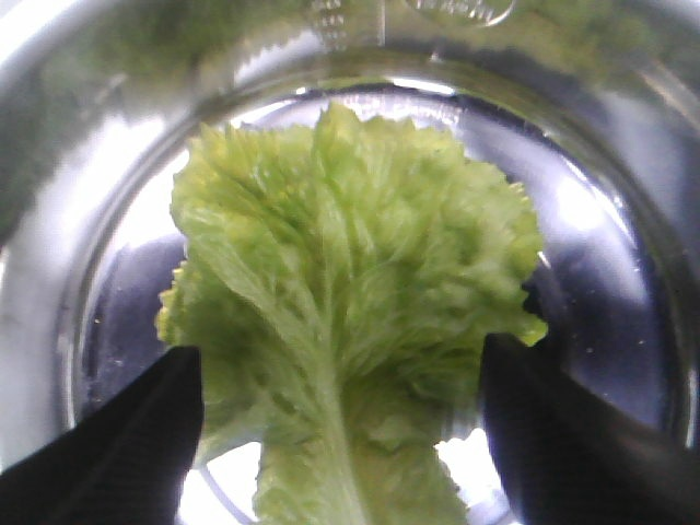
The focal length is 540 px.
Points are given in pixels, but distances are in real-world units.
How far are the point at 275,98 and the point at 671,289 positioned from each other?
118 millimetres

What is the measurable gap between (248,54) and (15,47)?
5.3 centimetres

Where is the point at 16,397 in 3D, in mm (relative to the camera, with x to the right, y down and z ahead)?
(-82, 41, 140)

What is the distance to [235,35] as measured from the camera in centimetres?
12.9

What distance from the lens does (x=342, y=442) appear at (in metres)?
0.127

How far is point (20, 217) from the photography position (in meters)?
0.135

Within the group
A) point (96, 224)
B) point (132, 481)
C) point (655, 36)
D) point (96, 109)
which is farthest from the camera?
point (96, 224)

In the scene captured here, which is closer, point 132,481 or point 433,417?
point 132,481

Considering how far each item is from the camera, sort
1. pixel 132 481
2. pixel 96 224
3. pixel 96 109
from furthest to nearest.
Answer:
1. pixel 96 224
2. pixel 96 109
3. pixel 132 481

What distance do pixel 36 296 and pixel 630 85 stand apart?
6.08 inches

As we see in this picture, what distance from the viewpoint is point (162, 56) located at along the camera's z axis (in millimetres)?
129

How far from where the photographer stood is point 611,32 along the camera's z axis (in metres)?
0.113

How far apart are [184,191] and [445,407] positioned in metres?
0.082

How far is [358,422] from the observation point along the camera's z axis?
0.424 feet

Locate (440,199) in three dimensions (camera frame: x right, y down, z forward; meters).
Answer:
(0.023, -0.009, 0.124)

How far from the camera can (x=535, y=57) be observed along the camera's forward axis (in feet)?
0.430

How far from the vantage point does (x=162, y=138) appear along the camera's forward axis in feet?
0.500

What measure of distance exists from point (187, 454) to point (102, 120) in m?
0.084

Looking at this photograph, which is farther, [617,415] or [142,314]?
[142,314]

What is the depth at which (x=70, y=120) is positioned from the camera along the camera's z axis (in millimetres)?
128

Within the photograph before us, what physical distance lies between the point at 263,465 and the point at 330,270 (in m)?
0.051

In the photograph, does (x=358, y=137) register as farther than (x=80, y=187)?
No

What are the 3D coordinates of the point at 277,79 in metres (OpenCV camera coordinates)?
(-0.017, -0.044, 0.149)
